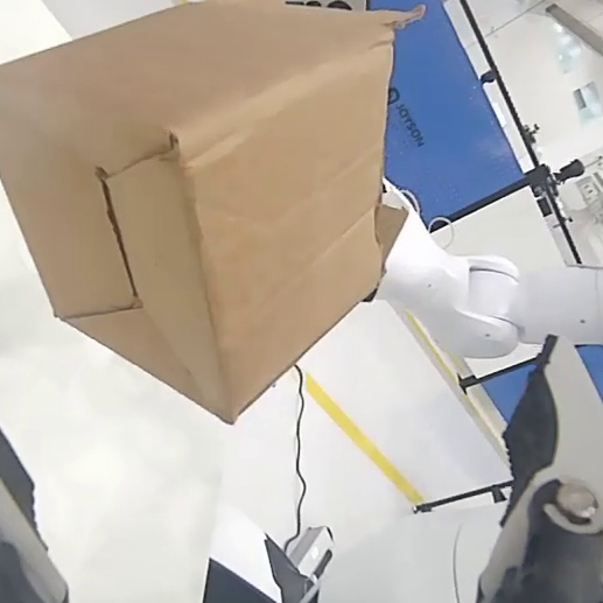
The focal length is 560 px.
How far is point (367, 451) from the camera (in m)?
2.50
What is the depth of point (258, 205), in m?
0.12
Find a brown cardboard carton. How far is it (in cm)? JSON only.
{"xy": [188, 166], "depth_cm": 9.8}
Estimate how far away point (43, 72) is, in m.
0.13
